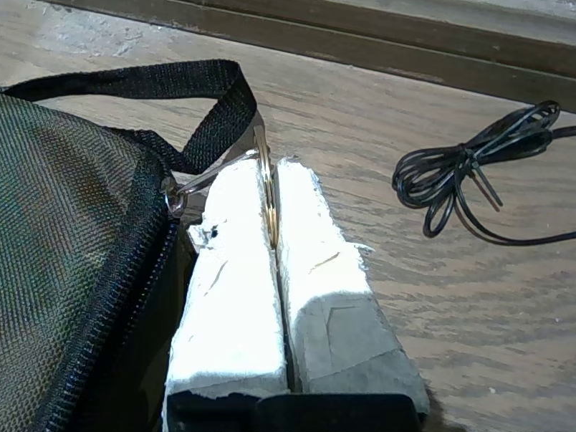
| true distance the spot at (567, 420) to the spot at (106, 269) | 27.2 cm |
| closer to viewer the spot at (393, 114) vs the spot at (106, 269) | the spot at (106, 269) |
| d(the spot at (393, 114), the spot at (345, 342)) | 27.8 cm |
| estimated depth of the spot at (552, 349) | 28.9 cm |
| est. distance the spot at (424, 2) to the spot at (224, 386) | 27.9 cm |
